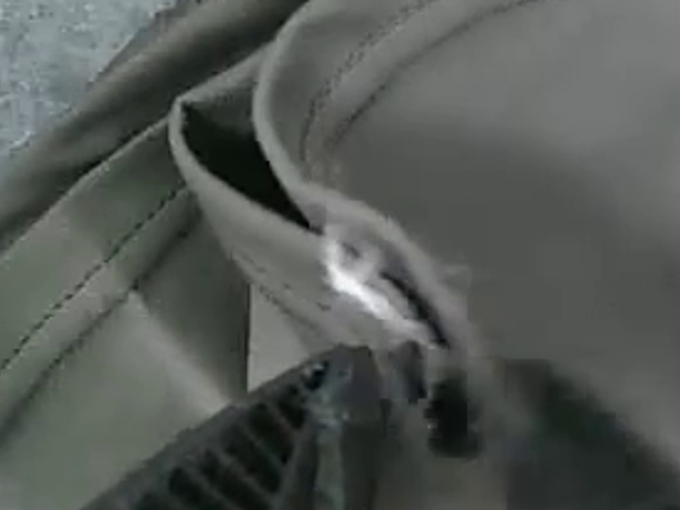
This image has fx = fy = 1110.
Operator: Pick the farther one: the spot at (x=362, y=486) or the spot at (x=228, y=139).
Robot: the spot at (x=228, y=139)
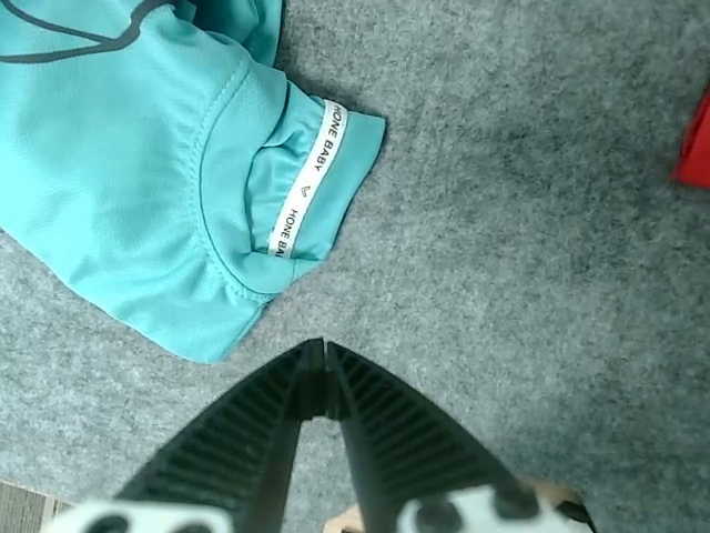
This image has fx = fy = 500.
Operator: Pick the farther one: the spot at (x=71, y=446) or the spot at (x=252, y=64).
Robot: the spot at (x=71, y=446)
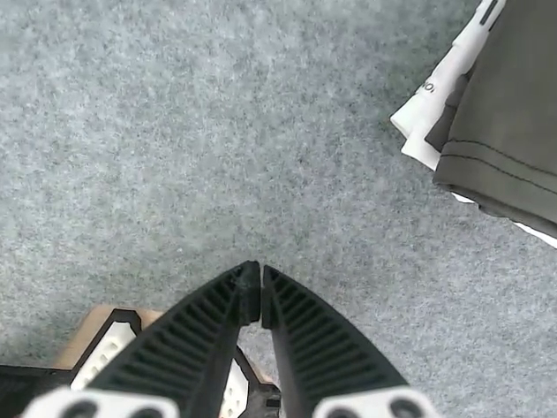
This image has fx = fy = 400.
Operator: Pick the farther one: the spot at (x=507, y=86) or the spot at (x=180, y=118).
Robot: the spot at (x=180, y=118)
